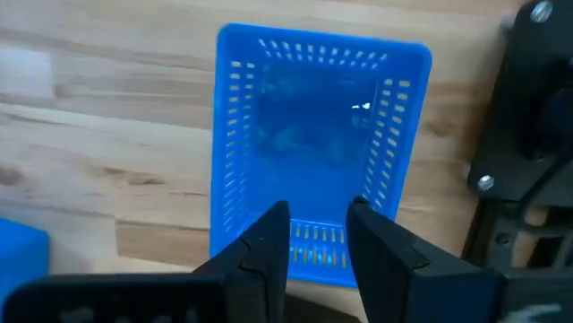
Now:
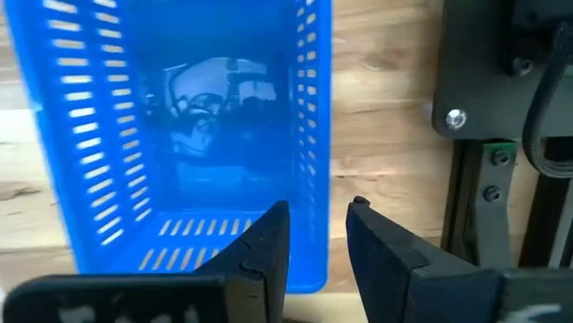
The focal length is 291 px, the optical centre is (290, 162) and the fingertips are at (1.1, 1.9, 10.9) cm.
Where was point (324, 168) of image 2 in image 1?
[393, 198]
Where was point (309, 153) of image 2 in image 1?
[381, 184]
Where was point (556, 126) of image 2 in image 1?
[557, 200]
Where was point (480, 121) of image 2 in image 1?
[503, 187]
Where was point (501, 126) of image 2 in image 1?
[518, 193]
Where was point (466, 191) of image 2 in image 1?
[483, 234]
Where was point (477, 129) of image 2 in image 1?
[500, 192]
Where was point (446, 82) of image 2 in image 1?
[482, 155]
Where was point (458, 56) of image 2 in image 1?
[495, 141]
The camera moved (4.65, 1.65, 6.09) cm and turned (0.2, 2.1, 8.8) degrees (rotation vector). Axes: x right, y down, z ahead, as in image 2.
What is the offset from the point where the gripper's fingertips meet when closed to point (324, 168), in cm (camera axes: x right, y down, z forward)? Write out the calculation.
Match in image 1: (393, 198)
Lens distortion: small
Without the rotation = (393, 198) rotated by (-0.2, -2.1, -8.8) degrees = (386, 183)
Shift in x = 386 - 324 = 62 px
Pixels from centre = 386 - 290 = 96 px
Depth = (focal length · move right - pixels from centre · move ahead) / shift = (291 · 4.65 - 96 · 6.09) / 62 = (1353.15 - 584.64) / 62 = 768.51 / 62 = 12.4 cm
Right of the camera = (x - centre x) · depth / focal length = (324 - 290) · 12.4 / 291 = 1.4 cm
Down from the camera = (y - centre y) · depth / focal length = (168 - 162) · 12.4 / 291 = 0.3 cm
From the fingertips = (right, down, depth) - fingertips = (1.4, 0.3, 12.4) - (1.1, 1.9, 10.9) = (0.3, -1.6, 1.5) cm
Between the fingers? no
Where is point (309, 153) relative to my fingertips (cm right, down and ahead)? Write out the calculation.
Match in image 1: (381, 184)
Lens distortion: small
Without the rotation = (381, 184) rotated by (-0.2, -2.1, -8.8) degrees = (372, 172)
Shift in x = 372 - 309 = 63 px
Pixels from centre = 372 - 290 = 82 px
Depth = (focal length · move right - pixels from centre · move ahead) / shift = (291 · 4.65 - 82 · 6.09) / 63 = (1353.15 - 499.38) / 63 = 853.77 / 63 = 13.6 cm
Right of the camera = (x - centre x) · depth / focal length = (309 - 290) · 13.6 / 291 = 0.9 cm
Down from the camera = (y - centre y) · depth / focal length = (153 - 162) · 13.6 / 291 = -0.4 cm
From the fingertips = (right, down, depth) - fingertips = (0.9, -0.4, 13.6) - (1.1, 1.9, 10.9) = (-0.2, -2.3, 2.7) cm
Between the fingers? no
